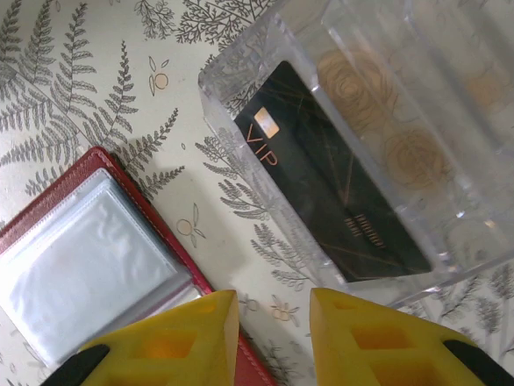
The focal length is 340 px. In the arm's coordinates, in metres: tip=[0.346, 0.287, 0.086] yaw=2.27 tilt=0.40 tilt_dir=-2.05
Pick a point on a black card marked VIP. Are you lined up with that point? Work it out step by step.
Black card marked VIP: pixel (338, 193)
Going straight down, the gripper lands at: (296, 238)
Offset right in the image: about 0.018 m
Offset up in the image: about 0.026 m
Image right, in the arm's axes = (cos(yaw), sin(yaw)) = (cos(2.27), sin(2.27)) = (-0.644, 0.765)
Image up, in the arm's axes = (-sin(yaw), cos(yaw)) = (-0.765, -0.644)
Move = offset right * image right + offset up * image up = 0.018 * (-0.644, 0.765) + 0.026 * (-0.765, -0.644) = (-0.031, -0.003) m
Target = tip + move = (0.346, 0.287) + (-0.031, -0.003) = (0.315, 0.284) m
Length of the move = sqrt((-0.031)^2 + (-0.003)^2) = 0.031 m
Lined up (within 0.02 m)? 0.031 >= 0.02, so no
